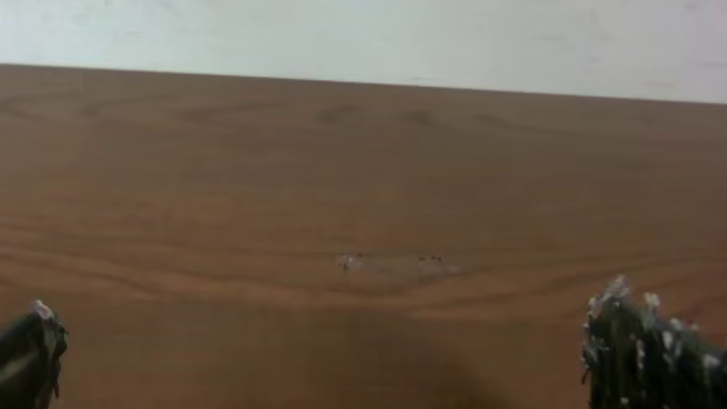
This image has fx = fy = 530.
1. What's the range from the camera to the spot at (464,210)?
42.4 cm
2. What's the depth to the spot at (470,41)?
58.8 cm
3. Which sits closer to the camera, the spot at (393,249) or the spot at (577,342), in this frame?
the spot at (577,342)
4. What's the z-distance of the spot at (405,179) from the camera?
45.1 cm
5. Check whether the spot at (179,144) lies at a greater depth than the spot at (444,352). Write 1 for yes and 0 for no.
1
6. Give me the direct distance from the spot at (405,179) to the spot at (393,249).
9.2 cm
